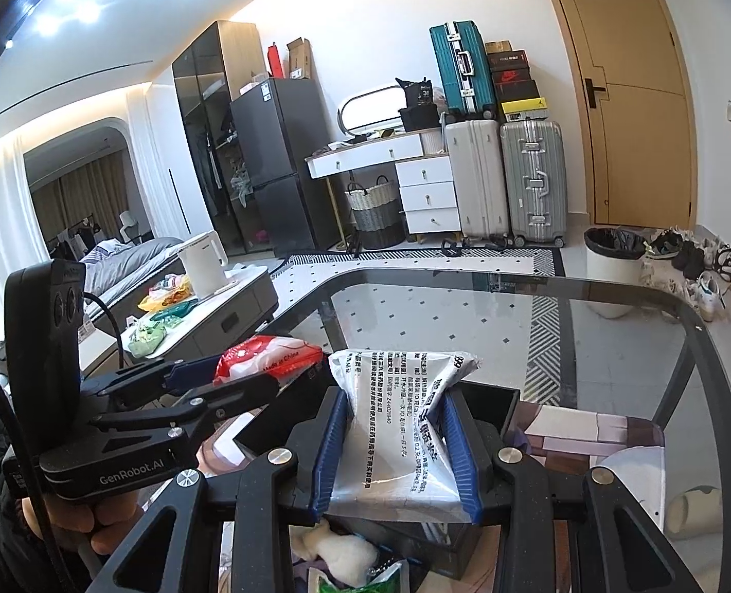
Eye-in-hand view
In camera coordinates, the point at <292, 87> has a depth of 198 cm.
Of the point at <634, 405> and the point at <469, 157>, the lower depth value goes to the point at <634, 405>.
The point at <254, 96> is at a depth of 192 cm.
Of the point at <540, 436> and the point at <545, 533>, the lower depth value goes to the point at <545, 533>.
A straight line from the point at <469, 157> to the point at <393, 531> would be 181 cm long.
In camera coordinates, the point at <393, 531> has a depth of 13 cm.
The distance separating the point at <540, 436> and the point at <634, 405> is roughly 12 cm.
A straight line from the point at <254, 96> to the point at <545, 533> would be 260 cm long.
